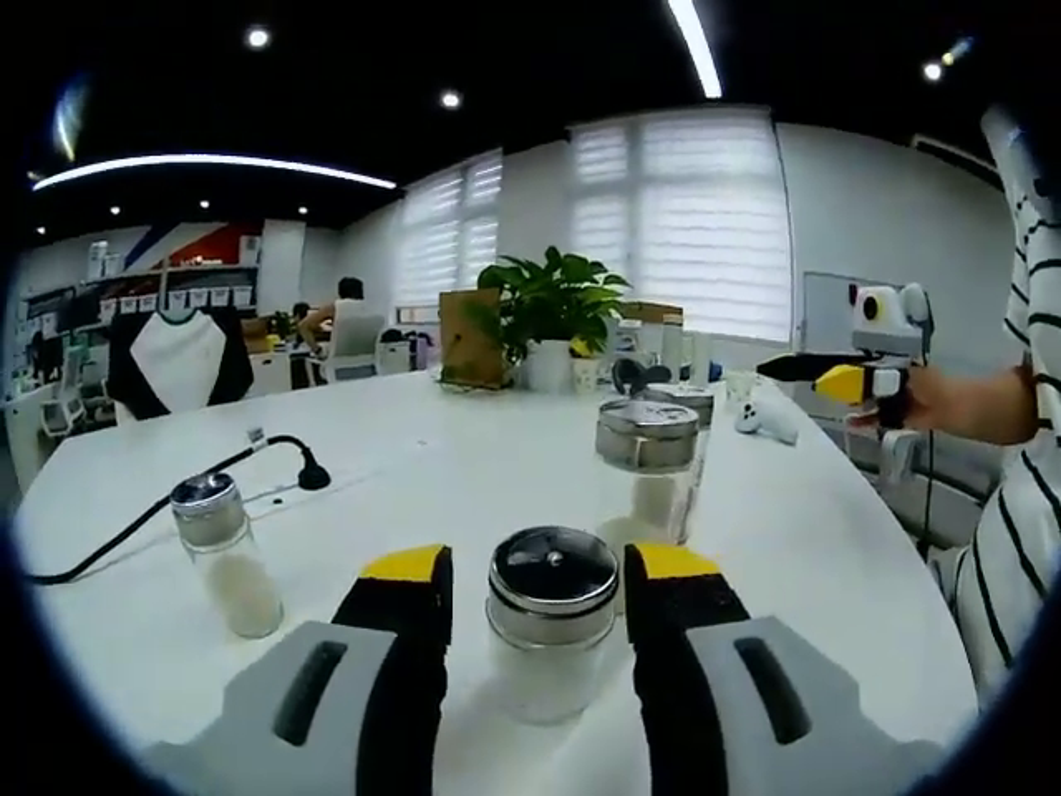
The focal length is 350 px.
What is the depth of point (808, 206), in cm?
155.4
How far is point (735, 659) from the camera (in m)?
0.043
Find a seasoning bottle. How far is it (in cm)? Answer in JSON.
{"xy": [554, 576], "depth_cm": 9.7}
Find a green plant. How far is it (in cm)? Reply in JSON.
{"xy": [561, 299], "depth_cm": 79.6}
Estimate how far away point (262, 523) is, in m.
0.217
